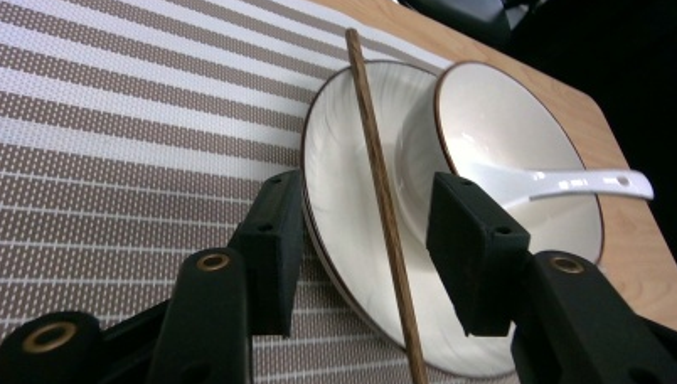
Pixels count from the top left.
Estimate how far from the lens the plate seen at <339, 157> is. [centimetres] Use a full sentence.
The plate seen at <339, 157> lies at roughly 20.2 centimetres from the camera.
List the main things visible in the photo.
Plate, bowl, spoon, chopstick, striped mat, wooden table, gripper
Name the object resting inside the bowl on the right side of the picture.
It is a white spoon.
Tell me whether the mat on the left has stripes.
Yes, the mat has brown and white stripes.
